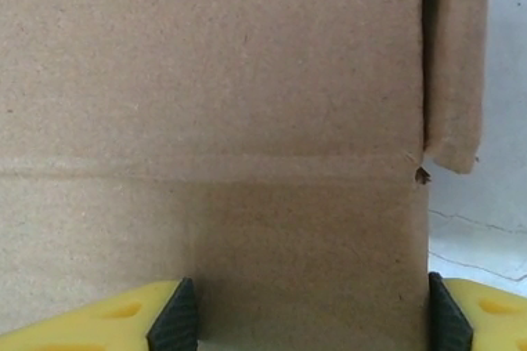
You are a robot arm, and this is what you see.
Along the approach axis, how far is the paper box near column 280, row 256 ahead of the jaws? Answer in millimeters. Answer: 7 millimeters along the approach axis.
